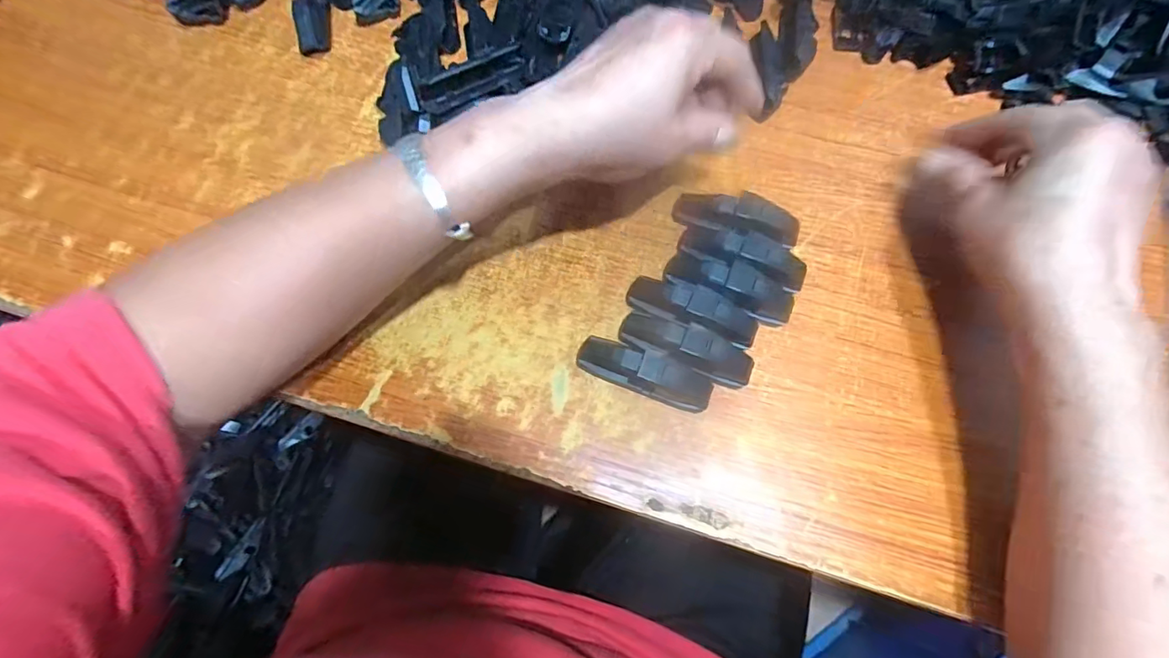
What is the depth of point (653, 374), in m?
0.284
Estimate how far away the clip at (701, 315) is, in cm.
30.4
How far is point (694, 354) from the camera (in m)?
0.284
